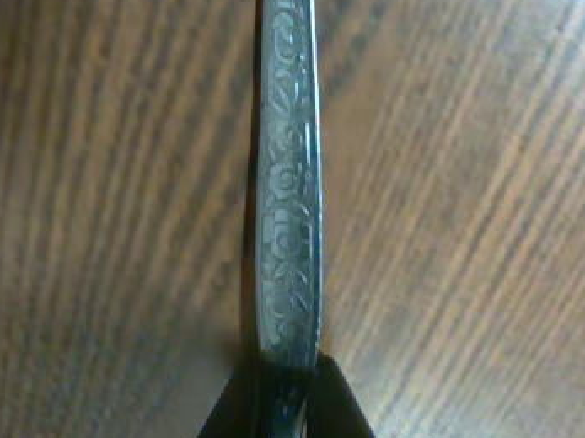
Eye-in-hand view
Input: Depth of the thin metal utensil from the viewer?
1) 3 in
2) 2 in
Output: 1
